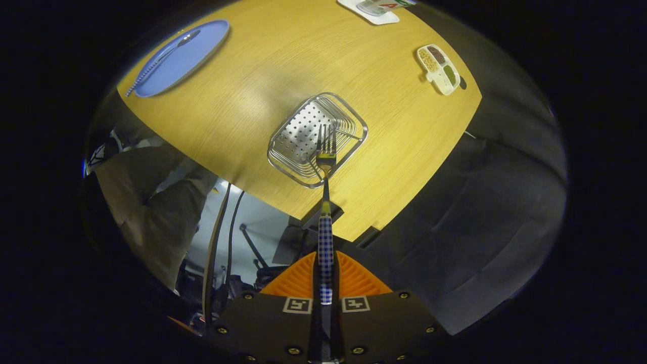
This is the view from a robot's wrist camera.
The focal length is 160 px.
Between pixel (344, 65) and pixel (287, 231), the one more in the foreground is pixel (344, 65).
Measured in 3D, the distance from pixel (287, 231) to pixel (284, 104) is 108 centimeters.
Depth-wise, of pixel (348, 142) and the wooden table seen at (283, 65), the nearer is the wooden table seen at (283, 65).
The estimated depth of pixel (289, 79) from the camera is 20 centimeters.
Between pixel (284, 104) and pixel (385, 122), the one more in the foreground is pixel (284, 104).
